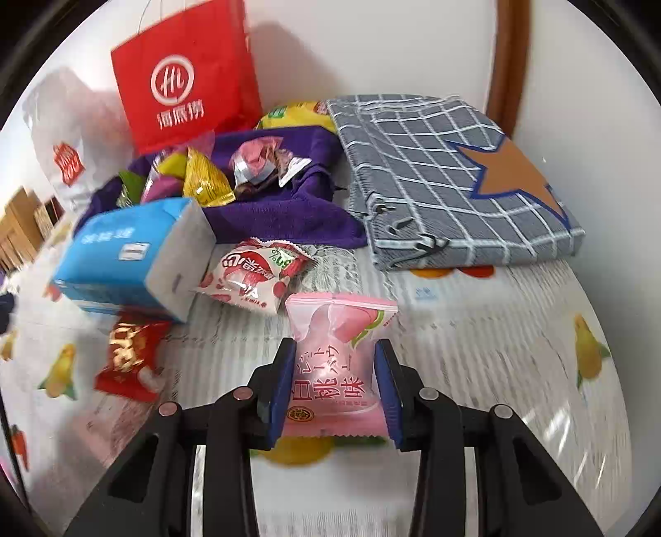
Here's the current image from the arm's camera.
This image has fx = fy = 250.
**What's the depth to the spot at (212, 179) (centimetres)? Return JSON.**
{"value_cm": 21.6}

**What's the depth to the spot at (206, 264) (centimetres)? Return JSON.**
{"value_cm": 19.5}

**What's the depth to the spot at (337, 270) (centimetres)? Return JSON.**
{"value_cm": 19.3}

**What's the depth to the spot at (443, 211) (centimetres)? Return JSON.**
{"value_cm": 19.2}

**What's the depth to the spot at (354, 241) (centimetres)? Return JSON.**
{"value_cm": 20.5}

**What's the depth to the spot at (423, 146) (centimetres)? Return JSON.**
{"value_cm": 28.5}

